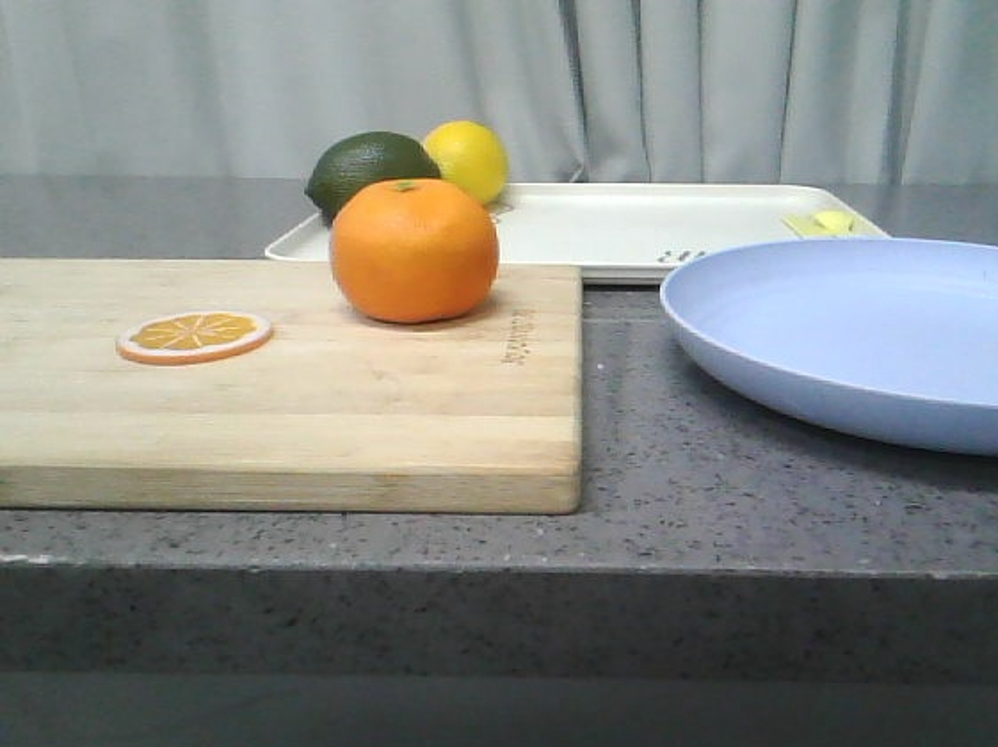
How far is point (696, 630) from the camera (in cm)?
25.1
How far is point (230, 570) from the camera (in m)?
0.246
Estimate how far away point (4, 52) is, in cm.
81.7
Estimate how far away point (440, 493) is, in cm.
26.4
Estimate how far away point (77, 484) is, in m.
0.265
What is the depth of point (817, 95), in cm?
80.0
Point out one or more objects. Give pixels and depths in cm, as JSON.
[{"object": "whole orange fruit", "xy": [404, 251], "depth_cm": 35.6}, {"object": "yellow lemon", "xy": [468, 155], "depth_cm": 64.1}, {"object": "grey curtain", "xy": [91, 89], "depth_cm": 80.4}, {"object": "green lime", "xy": [353, 162], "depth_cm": 58.5}, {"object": "orange slice piece", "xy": [173, 338], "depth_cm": 35.8}, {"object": "yellow utensil on tray", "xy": [824, 223], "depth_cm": 60.4}]
